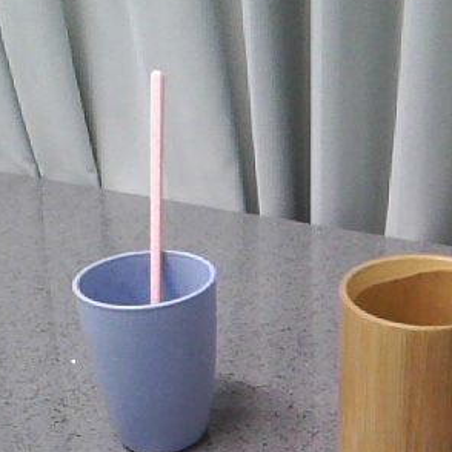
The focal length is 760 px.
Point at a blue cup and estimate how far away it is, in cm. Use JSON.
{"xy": [154, 349], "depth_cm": 40.0}
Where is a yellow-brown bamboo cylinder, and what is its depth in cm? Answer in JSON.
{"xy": [409, 371], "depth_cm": 32.1}
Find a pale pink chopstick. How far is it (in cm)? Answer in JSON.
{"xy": [157, 73], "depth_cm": 44.7}
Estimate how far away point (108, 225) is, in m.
0.797
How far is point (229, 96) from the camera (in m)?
0.801
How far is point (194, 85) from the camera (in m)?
0.788
